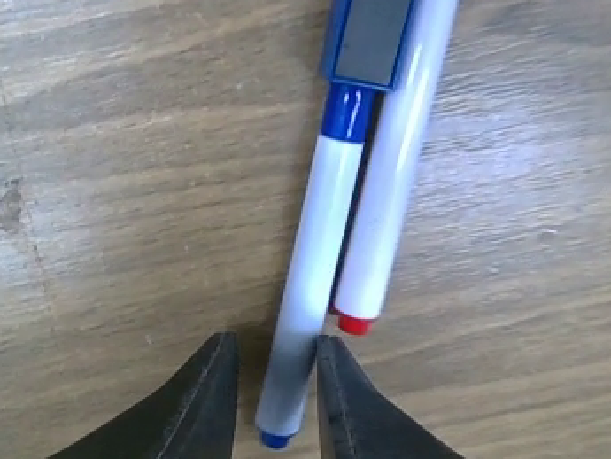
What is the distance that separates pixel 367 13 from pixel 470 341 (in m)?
0.079

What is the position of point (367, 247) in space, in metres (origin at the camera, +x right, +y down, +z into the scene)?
(0.013, 0.004, 0.142)

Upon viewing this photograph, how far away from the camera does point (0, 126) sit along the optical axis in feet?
0.434

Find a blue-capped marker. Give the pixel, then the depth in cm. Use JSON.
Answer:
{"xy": [328, 240], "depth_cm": 14.0}

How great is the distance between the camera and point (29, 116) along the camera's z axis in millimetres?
133

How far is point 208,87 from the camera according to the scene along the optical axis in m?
0.135

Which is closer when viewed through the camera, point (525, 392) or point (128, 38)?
point (128, 38)

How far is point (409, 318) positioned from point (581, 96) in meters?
0.060

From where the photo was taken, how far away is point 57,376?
0.151 metres

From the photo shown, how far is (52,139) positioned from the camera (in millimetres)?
134

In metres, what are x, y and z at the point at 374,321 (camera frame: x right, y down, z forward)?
(0.016, 0.021, 0.157)

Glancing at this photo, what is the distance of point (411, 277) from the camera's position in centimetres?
15.4

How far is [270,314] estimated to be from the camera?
0.500 ft

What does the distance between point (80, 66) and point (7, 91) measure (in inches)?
0.57

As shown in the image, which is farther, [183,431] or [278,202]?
[278,202]

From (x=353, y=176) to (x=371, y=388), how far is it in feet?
0.150

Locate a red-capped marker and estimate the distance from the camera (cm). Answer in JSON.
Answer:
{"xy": [417, 98], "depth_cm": 13.2}

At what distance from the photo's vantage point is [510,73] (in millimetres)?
142
